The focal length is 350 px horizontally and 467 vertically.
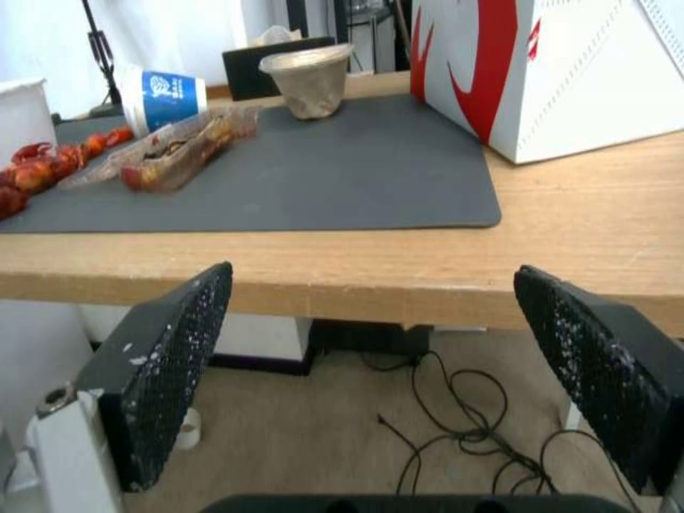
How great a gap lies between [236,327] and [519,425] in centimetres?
98.6

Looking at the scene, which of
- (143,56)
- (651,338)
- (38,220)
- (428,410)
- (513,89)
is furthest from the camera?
(428,410)

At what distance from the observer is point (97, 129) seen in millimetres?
664

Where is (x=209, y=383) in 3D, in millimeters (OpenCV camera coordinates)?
(-500, 364, 1307)

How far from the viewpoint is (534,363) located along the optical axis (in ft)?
3.96

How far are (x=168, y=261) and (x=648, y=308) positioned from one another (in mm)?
316

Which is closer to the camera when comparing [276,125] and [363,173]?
[363,173]

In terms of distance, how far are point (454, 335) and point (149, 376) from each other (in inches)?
53.42

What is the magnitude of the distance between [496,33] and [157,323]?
33.5cm

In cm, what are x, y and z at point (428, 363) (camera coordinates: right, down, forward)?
(31.3, 29.4, 125.4)

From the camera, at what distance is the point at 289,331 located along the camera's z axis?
123.8cm

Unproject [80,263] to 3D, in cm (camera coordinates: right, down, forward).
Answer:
(-22.1, 0.5, 29.1)

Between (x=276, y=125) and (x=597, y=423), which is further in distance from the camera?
(x=276, y=125)

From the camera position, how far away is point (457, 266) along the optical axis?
22.1 cm

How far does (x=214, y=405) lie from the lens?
48.78 inches

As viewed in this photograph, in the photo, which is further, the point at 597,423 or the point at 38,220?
the point at 38,220

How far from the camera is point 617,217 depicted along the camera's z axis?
0.782ft

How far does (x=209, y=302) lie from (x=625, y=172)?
13.35 inches

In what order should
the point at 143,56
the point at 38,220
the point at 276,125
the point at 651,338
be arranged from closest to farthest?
the point at 651,338, the point at 38,220, the point at 276,125, the point at 143,56

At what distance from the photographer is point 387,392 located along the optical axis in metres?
1.19

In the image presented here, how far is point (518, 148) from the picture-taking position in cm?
31.0

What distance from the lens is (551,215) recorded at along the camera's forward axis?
9.90 inches

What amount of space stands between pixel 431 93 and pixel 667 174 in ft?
0.87
